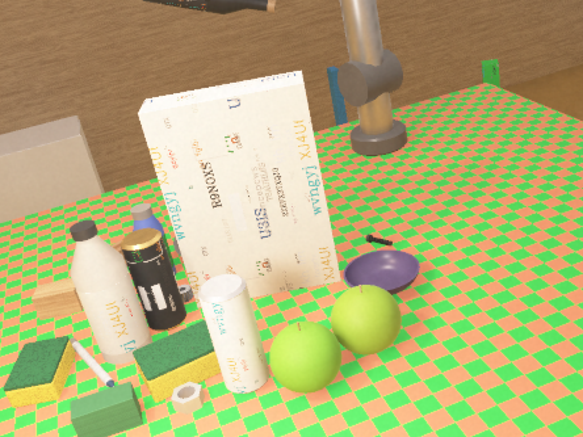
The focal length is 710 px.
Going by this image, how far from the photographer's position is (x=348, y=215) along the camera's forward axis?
115.5cm

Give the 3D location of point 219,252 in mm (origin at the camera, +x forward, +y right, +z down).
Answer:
(957, -95, 46)

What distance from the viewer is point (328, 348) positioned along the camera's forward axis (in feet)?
2.50

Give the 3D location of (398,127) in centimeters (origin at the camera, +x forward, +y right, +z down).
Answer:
(136.5, 20.7, -17.5)

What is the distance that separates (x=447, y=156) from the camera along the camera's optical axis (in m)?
1.29

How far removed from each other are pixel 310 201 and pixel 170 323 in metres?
0.25

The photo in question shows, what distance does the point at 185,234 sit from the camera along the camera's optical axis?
3.095 feet

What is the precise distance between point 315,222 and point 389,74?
0.48 meters

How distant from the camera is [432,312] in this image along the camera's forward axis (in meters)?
0.88

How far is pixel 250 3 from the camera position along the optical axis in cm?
165.3

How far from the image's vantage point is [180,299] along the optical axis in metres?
0.96

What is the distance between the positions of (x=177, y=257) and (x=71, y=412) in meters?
0.39

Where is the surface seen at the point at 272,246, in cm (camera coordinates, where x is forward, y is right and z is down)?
(95.5, -2.5, 3.7)

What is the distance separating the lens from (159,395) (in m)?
0.83

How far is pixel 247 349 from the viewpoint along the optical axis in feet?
2.58
